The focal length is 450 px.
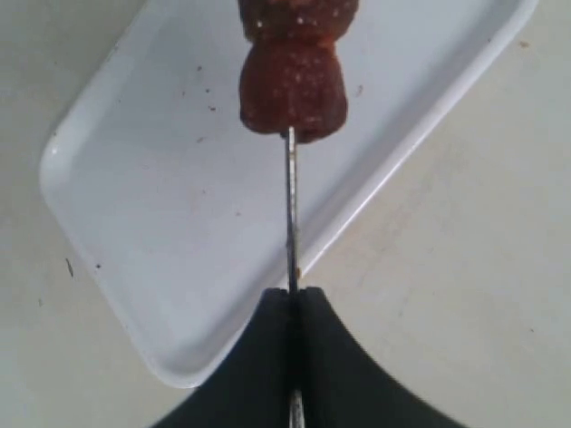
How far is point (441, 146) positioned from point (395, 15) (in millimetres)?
69

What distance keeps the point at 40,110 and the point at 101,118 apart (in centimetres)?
7.0

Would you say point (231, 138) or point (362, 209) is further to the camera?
point (231, 138)

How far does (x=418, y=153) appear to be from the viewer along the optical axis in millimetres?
197

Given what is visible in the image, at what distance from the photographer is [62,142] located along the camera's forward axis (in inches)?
11.51

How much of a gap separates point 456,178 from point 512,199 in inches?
0.90

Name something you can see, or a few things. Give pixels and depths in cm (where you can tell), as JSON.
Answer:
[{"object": "rod", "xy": [291, 207]}, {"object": "tray", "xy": [151, 207], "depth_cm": 25.8}]

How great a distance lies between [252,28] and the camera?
100 millimetres

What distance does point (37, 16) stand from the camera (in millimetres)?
344

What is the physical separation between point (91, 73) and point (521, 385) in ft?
0.991

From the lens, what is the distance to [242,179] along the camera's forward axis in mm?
234

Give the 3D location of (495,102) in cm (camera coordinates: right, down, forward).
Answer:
(8.7, -4.7, 18.6)

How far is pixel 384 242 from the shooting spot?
19.8 centimetres

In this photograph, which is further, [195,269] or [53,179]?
[53,179]

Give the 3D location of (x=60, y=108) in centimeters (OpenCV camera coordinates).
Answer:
(-15.8, -7.4, 31.3)

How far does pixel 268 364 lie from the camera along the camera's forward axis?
0.082 meters

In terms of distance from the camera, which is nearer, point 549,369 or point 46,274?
point 549,369

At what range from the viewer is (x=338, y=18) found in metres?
0.099
